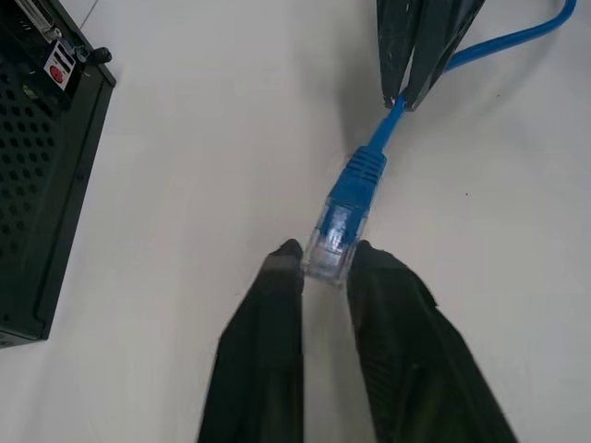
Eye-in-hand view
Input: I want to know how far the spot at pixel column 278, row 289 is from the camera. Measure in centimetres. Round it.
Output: About 7 cm.
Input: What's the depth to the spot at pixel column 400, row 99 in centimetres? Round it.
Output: About 11 cm.
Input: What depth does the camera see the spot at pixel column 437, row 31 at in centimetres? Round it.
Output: About 10 cm.
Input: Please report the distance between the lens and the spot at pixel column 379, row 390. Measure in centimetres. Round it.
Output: About 7 cm.
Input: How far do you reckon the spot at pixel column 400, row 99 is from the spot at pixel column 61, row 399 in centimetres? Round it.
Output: About 17 cm.
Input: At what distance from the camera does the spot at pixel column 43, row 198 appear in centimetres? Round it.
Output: About 18 cm.
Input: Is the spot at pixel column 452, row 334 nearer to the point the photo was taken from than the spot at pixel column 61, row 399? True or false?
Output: True.
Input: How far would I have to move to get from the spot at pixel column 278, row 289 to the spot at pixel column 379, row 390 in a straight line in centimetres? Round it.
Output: About 3 cm.
